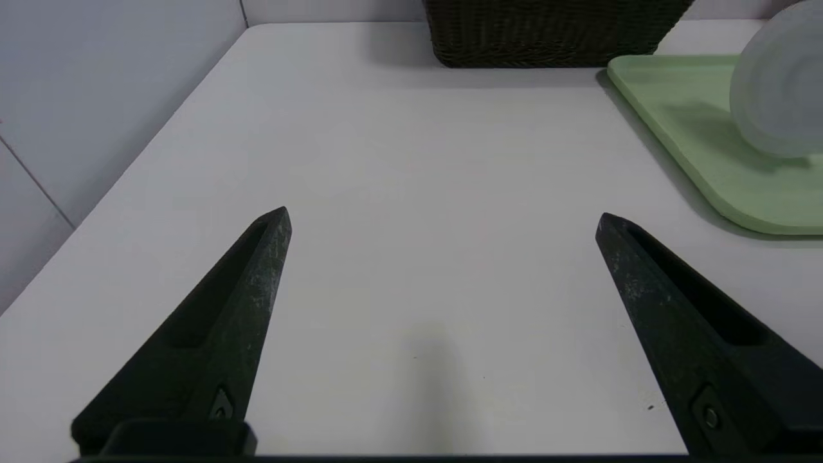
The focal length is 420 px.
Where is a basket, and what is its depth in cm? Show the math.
Position in the image: (490, 33)
Edges: (431, 33), (666, 33)
Span in pixels = 666 − 431 = 235 px
True span ≈ 23.9 cm
Distance from the camera = focal length × true span / span in pixels = 420 × 23.9 / 235 = 42.7 cm
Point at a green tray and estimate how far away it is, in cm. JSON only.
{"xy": [761, 188], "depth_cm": 28.9}
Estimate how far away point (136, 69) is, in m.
0.350
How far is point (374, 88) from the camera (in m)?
0.418
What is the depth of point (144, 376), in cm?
6.8
